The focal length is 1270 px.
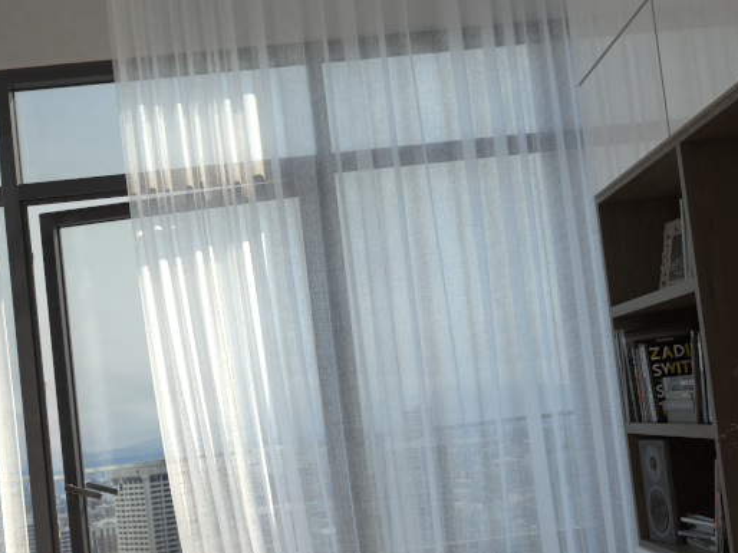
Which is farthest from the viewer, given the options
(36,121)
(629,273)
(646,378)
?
(36,121)

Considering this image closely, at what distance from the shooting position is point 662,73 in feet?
11.1

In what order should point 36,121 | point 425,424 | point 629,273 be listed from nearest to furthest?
point 629,273 → point 425,424 → point 36,121

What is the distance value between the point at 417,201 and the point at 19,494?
176 cm

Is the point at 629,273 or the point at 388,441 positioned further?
the point at 388,441

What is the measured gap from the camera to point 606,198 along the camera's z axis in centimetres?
424

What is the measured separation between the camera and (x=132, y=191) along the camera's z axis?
4709mm

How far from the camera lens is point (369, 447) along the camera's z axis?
4561 millimetres

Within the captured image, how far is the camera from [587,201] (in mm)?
4692

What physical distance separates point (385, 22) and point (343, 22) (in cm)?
22

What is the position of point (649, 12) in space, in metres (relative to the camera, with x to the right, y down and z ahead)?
(0.76, -0.71, 3.44)

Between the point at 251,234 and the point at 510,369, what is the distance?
1.07m

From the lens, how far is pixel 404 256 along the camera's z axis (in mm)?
4654

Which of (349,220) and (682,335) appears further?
(349,220)

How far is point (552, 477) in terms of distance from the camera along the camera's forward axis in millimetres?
4621

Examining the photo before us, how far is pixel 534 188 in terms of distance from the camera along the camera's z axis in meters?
4.82

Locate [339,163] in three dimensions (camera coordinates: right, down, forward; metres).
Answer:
(-0.11, -0.41, 4.65)

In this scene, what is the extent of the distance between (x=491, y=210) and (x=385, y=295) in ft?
1.72

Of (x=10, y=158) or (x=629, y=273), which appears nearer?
(x=629, y=273)

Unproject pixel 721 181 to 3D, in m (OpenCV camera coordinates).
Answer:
(0.93, -0.25, 3.34)

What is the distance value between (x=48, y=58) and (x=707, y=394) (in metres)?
2.79

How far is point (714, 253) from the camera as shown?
3.32 m

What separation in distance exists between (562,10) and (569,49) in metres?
0.18
